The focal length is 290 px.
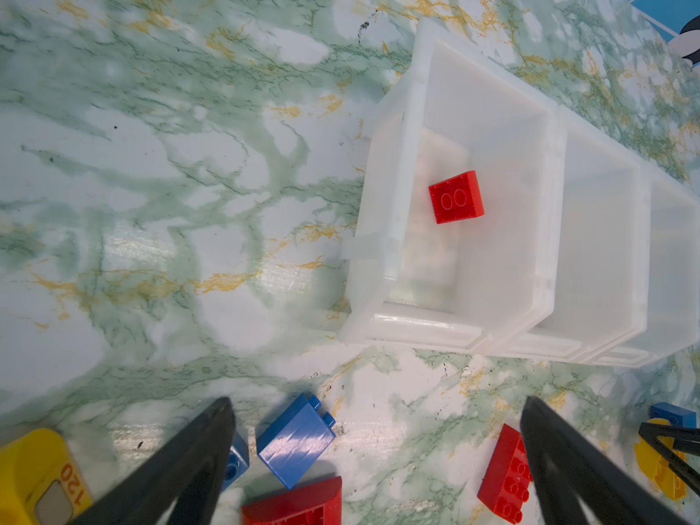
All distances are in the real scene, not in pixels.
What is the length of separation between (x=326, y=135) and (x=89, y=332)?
17.9cm

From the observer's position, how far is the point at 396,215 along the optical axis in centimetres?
14.9

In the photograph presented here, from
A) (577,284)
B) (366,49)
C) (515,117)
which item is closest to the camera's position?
(515,117)

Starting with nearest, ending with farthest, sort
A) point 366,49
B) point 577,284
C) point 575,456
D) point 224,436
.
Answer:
point 575,456
point 224,436
point 366,49
point 577,284

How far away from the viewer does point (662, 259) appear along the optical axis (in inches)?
11.33

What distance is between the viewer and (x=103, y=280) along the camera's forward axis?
175mm

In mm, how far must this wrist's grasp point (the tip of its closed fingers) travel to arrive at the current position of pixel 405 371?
154

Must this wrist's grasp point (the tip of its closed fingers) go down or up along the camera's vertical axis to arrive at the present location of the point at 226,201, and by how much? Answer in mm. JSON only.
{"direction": "up", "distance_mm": 83}

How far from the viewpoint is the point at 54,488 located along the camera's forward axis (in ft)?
0.513

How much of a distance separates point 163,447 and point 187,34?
0.704 ft

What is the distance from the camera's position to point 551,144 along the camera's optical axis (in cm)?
19.0

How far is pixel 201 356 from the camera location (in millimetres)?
192

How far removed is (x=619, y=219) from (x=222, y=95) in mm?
324

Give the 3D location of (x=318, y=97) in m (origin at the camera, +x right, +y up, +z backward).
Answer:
(-0.022, 0.115, -0.215)

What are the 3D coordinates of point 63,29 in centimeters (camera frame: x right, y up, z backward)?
(-15.4, 11.8, -16.7)

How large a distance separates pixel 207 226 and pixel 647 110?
59.2cm

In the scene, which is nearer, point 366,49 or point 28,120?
point 28,120

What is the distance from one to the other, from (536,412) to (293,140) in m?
0.199

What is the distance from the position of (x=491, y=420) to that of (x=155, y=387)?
26.9cm

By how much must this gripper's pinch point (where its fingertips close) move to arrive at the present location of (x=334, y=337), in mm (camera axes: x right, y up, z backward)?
(-17, -6, -124)

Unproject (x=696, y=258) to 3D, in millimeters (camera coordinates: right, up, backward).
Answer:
(353, 2, -268)

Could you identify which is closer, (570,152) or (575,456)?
(575,456)

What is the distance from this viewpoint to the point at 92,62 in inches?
6.75

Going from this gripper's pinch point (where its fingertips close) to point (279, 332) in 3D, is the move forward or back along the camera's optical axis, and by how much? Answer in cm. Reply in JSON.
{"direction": "forward", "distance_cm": 11.1}

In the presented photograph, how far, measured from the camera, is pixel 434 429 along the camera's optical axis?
250 mm

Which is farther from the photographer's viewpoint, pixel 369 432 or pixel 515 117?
pixel 369 432

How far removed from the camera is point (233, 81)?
19.6 cm
